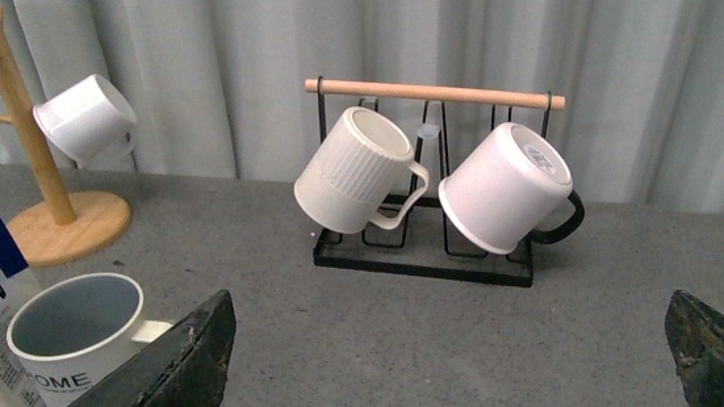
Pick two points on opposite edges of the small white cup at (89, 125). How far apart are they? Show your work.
Real size ≈ 6.7 cm
Endpoints: (69, 88), (103, 149)
Apparent size = sqrt((103 - 69)^2 + (149 - 88)^2) = 70 px
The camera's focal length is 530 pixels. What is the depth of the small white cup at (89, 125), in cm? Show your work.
Distance from the camera = focal length * real size / apparent size = 530 * 6.7 / 70 = 50.7 cm
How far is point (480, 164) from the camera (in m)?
0.461
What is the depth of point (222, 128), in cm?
67.4
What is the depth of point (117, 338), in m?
0.334
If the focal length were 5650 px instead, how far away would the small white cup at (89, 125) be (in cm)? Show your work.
Distance from the camera = focal length * real size / apparent size = 5650 * 6.7 / 70 = 540.8 cm
